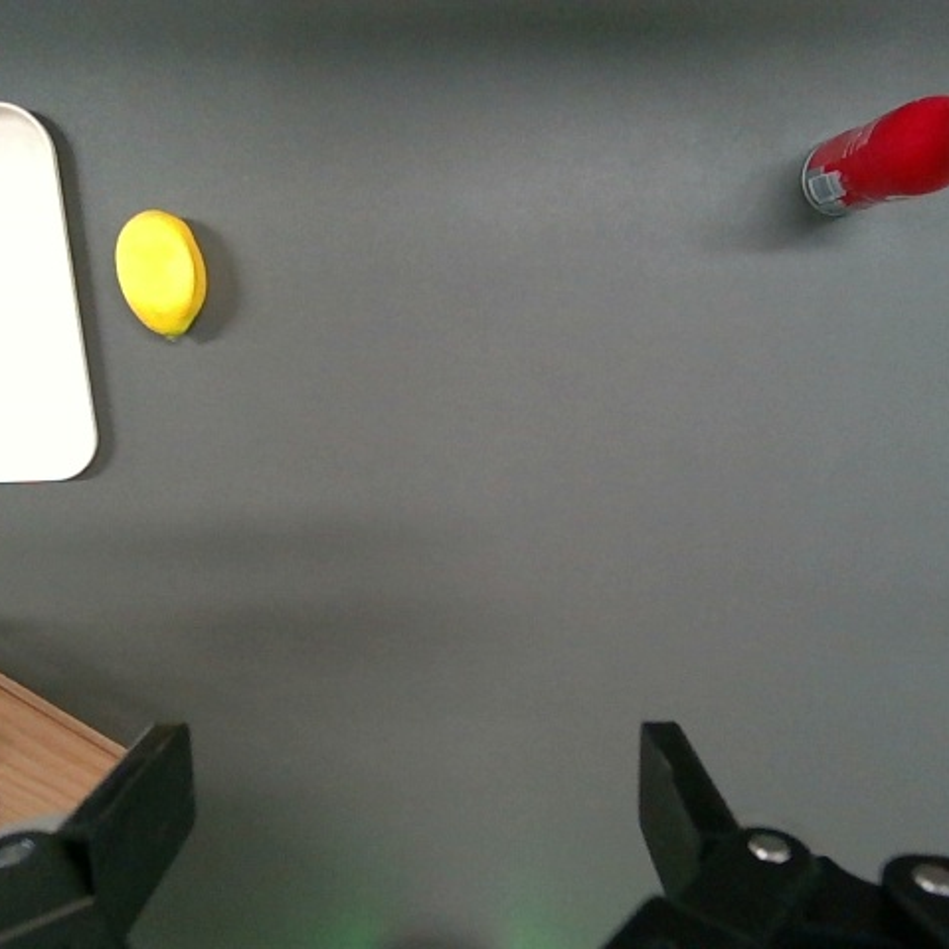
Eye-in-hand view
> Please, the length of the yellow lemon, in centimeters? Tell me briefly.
At its longest, the yellow lemon measures roughly 8.3 centimetres.
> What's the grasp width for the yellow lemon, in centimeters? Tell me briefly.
For the yellow lemon, the width is 5.6 centimetres.
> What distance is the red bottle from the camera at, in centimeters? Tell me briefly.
The camera sees the red bottle at a depth of 40.6 centimetres.
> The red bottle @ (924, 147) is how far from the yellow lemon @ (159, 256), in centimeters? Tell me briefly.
Straight-line distance, the yellow lemon @ (159, 256) to the red bottle @ (924, 147): 46.6 centimetres.
